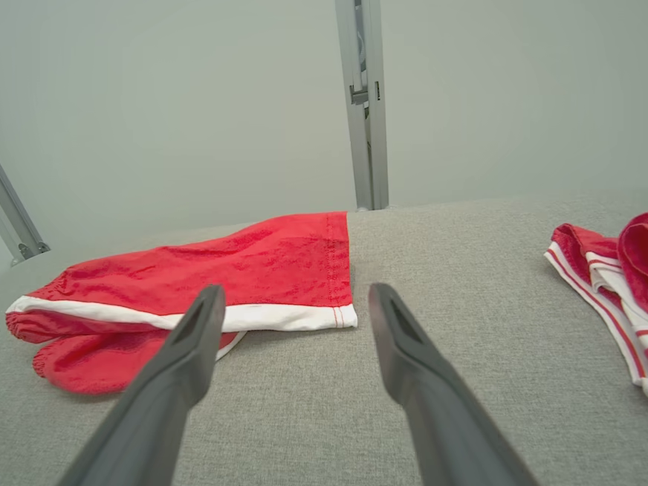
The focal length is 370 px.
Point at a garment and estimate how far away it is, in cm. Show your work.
Pixel: (107, 310)
Edges: (31, 342), (348, 269)
Size in the image = √((348 - 31)² + (342 - 269)²) = 325 px
Actual size ≈ 28.8 cm
Distance from the camera = focal length · actual size / size in the image = 370 · 28.8 / 325 = 32.8 cm
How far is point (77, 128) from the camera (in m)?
0.912
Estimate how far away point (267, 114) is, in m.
0.797
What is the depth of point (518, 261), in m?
0.332
